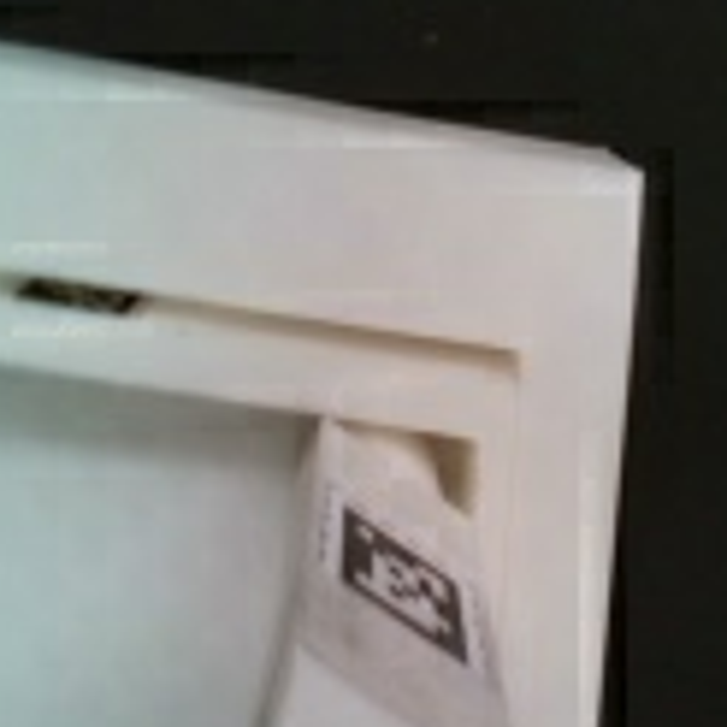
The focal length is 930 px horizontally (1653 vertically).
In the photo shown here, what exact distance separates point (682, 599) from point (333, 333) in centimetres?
9.0

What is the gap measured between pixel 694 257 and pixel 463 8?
0.06 meters

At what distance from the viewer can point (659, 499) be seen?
0.20m

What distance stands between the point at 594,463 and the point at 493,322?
0.082 feet

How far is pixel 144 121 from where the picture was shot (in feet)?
0.55

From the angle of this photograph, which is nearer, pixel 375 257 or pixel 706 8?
pixel 375 257

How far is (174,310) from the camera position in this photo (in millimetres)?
174

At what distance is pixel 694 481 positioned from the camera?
0.20 metres

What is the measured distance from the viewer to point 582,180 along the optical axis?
168 mm

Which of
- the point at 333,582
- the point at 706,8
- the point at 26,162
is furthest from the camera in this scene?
the point at 706,8

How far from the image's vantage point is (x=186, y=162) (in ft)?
0.55

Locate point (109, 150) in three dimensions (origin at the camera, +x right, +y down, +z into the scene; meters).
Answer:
(-0.044, -0.021, 0.168)

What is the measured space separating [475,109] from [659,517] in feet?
0.21

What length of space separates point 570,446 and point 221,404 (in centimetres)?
7.4

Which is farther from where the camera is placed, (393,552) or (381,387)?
(381,387)

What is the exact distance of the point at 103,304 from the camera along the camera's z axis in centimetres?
17.6

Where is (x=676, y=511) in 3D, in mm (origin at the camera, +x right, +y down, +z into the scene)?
(70, 18, 202)

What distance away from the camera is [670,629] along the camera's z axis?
20.6 cm

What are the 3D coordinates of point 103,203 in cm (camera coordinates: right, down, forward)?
(-4.5, -1.6, 16.9)

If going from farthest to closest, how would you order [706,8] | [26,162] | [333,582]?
[706,8] > [26,162] > [333,582]

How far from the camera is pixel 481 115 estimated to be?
193mm

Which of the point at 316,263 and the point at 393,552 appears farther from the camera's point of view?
the point at 316,263

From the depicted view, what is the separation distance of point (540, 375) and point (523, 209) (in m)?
0.02
